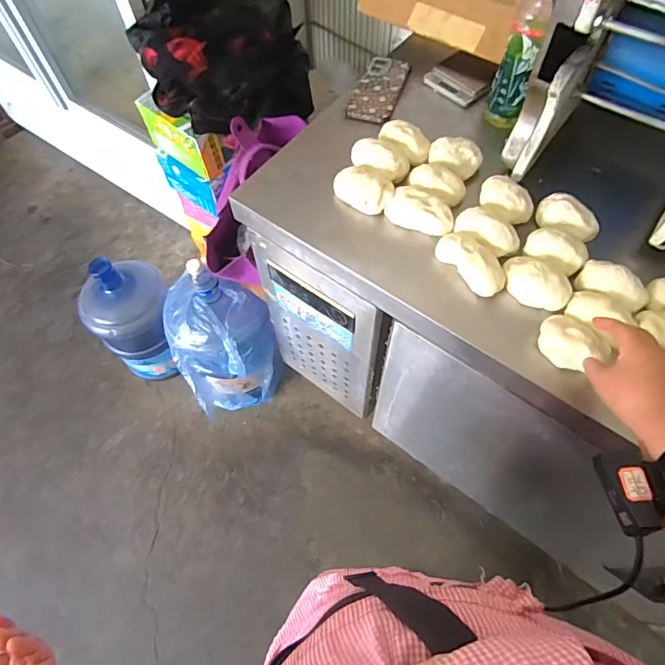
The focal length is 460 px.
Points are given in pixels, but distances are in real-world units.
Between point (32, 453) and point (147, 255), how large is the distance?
2.642 ft

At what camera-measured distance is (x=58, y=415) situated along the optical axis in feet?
4.66

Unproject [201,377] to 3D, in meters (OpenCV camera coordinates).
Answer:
(-0.361, 0.128, 1.246)

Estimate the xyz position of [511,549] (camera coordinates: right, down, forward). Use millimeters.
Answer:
(479, 582, 1195)

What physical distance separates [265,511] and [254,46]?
45.07 inches

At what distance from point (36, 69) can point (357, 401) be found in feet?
4.65

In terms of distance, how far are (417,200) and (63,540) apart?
1.30m

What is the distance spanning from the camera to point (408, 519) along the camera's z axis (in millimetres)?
1264

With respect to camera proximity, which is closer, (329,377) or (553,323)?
(553,323)

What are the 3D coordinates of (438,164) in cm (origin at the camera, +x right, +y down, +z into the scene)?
(16.2, -25.6, 71.5)

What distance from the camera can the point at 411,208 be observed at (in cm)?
69.1

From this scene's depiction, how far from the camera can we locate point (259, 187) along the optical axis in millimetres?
745

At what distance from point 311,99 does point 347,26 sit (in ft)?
1.14

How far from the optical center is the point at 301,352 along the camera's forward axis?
112.8 centimetres

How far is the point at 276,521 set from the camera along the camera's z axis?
1.26 m

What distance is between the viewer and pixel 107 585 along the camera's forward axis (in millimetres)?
1185

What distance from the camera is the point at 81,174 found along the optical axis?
1864 millimetres

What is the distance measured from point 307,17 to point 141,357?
109.8 centimetres

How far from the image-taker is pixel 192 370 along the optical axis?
3.966ft

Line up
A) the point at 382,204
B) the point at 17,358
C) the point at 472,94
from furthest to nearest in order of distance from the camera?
the point at 17,358 → the point at 472,94 → the point at 382,204

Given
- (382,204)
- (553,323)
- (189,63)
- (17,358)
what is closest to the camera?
(553,323)

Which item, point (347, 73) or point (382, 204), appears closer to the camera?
point (382, 204)

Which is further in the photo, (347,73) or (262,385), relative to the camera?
(262,385)
